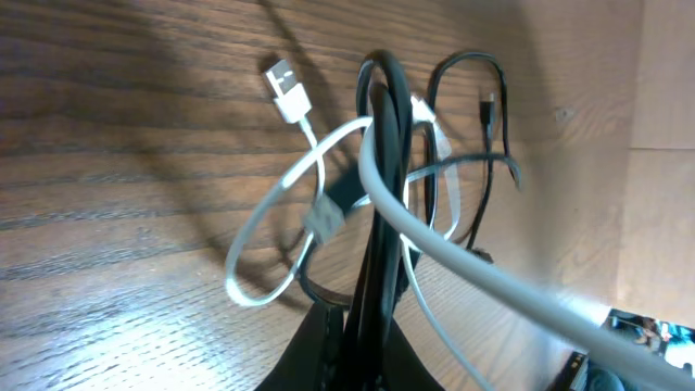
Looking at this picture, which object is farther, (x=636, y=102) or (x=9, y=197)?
(x=636, y=102)

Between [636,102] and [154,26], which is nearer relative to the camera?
[154,26]

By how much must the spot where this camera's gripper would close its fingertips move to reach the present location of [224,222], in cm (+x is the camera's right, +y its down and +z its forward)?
(-5.2, -2.3, 5.4)

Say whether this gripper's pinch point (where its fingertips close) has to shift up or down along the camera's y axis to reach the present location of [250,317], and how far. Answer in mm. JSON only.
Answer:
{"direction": "down", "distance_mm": 23}

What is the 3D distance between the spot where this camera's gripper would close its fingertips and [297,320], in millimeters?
96

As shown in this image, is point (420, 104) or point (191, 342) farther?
point (420, 104)

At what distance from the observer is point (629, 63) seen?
2.275 ft

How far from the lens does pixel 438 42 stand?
242 mm

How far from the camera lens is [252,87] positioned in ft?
0.50

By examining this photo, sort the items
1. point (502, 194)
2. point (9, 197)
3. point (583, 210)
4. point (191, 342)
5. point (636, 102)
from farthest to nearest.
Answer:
point (636, 102) → point (583, 210) → point (502, 194) → point (191, 342) → point (9, 197)

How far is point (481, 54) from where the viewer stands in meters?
0.28

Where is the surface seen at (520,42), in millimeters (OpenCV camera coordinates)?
(163, -146, 334)

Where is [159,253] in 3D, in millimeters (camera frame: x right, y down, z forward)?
(-72, 22, 133)

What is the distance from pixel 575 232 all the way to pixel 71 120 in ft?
2.05

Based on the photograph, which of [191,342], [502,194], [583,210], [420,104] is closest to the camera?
[191,342]

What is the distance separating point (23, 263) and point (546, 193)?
1.557 ft

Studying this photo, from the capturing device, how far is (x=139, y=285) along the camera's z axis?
12.9 centimetres

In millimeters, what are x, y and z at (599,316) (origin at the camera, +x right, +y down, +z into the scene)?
(551, 266, 769)

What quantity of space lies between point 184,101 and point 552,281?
1.706 feet

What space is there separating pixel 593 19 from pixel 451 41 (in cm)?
39.1

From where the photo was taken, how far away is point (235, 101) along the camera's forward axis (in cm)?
14.7

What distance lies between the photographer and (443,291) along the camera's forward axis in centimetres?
28.4

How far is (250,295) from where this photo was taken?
0.530ft

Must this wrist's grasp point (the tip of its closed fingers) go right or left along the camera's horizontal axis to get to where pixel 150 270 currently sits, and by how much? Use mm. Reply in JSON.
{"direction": "left", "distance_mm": 74}

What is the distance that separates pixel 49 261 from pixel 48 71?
2.31 inches

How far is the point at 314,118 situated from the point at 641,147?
0.91 meters

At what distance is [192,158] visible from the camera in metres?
0.14
